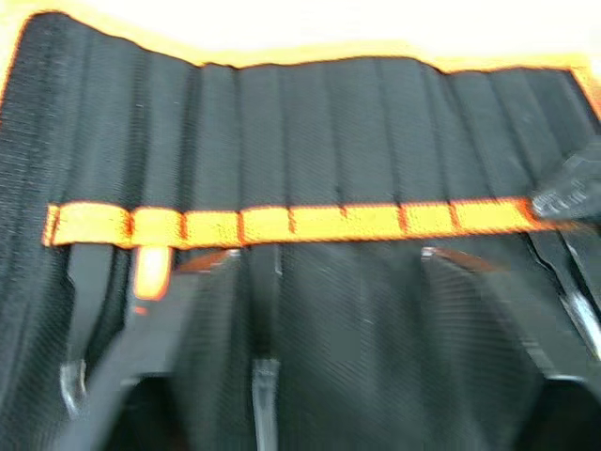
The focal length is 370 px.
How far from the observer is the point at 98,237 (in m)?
0.092

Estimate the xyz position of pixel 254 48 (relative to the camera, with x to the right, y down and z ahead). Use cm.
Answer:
(-1.6, -6.0, 12.6)

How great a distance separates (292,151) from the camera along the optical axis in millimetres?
112

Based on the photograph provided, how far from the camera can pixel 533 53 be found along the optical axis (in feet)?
0.493

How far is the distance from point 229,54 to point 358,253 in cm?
8.0

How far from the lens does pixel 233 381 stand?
8.1 cm

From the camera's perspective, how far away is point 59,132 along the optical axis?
0.103 meters

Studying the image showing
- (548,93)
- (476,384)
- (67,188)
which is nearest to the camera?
(476,384)

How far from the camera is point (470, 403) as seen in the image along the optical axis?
0.075m

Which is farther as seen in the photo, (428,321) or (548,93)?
(548,93)

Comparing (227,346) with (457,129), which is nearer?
(227,346)

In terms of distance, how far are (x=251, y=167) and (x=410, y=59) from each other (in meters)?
0.072

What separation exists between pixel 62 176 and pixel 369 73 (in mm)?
98

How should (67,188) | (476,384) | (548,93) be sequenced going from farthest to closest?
1. (548,93)
2. (67,188)
3. (476,384)

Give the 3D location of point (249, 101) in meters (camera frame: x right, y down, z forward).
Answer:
(-0.017, -0.040, 0.120)

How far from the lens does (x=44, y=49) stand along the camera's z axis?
0.113 metres

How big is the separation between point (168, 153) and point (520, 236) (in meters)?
0.104

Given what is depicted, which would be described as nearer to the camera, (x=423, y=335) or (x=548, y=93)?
(x=423, y=335)

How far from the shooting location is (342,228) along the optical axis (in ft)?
0.339

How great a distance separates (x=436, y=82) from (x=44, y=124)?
0.403 feet

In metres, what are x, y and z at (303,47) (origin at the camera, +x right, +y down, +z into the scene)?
(0.001, -0.061, 0.128)

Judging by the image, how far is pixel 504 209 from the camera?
10.8cm

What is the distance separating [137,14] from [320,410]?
13.7 cm
